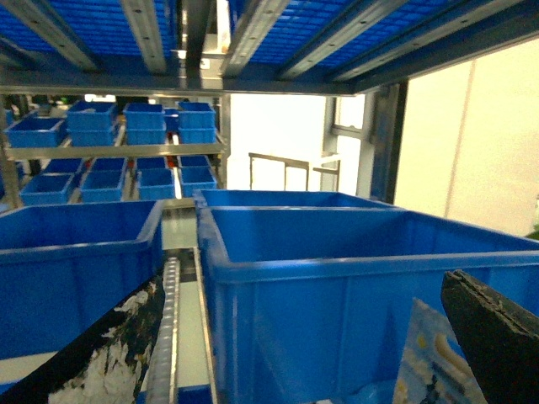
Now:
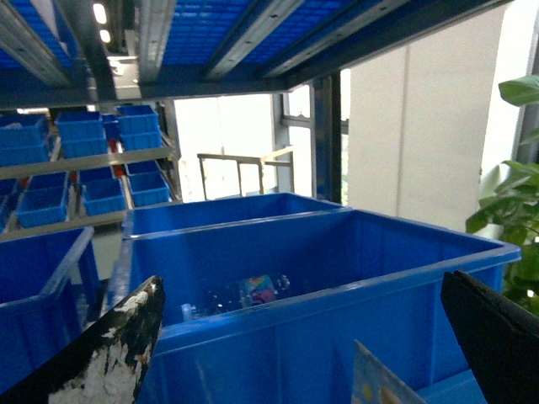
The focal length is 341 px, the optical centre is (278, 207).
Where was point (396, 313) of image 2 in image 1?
hidden
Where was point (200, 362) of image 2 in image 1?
[289, 295]
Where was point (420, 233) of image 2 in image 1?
[475, 233]
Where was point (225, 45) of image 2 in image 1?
[308, 47]
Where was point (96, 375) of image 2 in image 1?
on the gripper
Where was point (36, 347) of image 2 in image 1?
[130, 283]
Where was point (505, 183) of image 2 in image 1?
out of view
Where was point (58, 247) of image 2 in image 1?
[132, 215]
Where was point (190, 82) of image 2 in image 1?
[267, 79]
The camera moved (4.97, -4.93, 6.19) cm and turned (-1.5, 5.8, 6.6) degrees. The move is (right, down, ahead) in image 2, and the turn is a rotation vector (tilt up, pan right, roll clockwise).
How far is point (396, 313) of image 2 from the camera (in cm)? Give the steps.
Match in image 1: hidden, so can't triangulate
Depth ~ 36.1 cm
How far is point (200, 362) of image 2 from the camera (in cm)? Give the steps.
Match in image 1: (289, 295)
Lens distortion: small
With the camera's turn undone = (289, 295) rotated by (1.5, -5.8, -6.6) degrees = (264, 286)
Disparity in y = 286 - 362 = -76 px
Pixels from centre = 286 - 207 = 79 px
Depth = (focal length * move down - pixels from centre * move ahead) / disparity = (341 * (-4.93) - 79 * 6.19) / (-76) = (-1681.13 - 489.01) / (-76) = -2170.14 / (-76) = 28.6 cm
